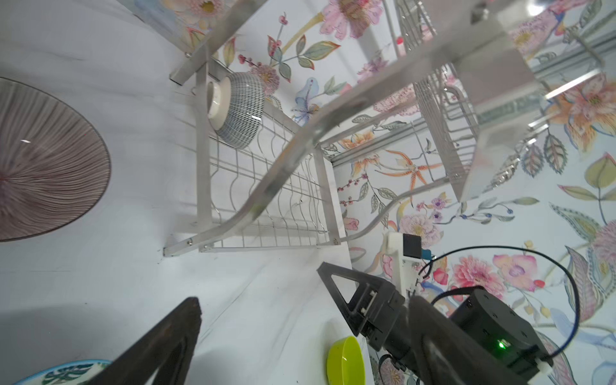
Q1. How much does the wrist need to advance for the fingertips to be even with the ribbed bowl near <54, 155>? (in mm) Number only.
A1. 129

Q2. I'd like to know the vertical offset, gripper frame, from my fingers' line to the ribbed bowl near <54, 155>. (in mm) Number only. Count down as positive.
A2. -24

Q3. Which way, and how far, should the hand shift sideways to be centered on the ribbed bowl near <54, 155>? (in mm) Number only. Positive means right.
A3. -226

